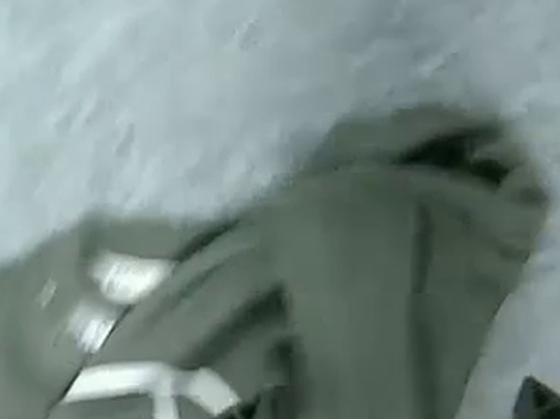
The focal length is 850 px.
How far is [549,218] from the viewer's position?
277mm

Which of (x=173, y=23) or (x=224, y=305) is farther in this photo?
(x=173, y=23)

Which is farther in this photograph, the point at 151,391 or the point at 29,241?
the point at 29,241

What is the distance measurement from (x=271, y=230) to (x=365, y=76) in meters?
0.065

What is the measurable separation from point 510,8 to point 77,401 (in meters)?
0.196

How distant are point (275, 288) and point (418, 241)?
4.9cm

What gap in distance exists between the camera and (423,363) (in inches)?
10.34

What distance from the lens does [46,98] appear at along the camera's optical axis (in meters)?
0.318

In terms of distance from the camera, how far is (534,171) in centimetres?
27.7

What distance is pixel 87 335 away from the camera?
0.997 feet

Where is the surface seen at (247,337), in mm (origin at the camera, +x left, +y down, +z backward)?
(11, 42, -277)

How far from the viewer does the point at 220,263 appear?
0.283 m

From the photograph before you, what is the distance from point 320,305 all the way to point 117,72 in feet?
0.381

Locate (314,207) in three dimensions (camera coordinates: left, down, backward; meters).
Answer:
(-0.011, -0.001, -0.271)

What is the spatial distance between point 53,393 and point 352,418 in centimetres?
11.1

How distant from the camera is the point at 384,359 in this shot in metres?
0.261

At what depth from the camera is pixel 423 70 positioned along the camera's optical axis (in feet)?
0.956

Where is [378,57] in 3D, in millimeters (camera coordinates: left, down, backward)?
(-34, -53, -295)

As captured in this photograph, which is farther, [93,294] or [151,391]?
[93,294]

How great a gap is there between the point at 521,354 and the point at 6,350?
0.181 metres

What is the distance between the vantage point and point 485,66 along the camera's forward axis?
28.7 cm
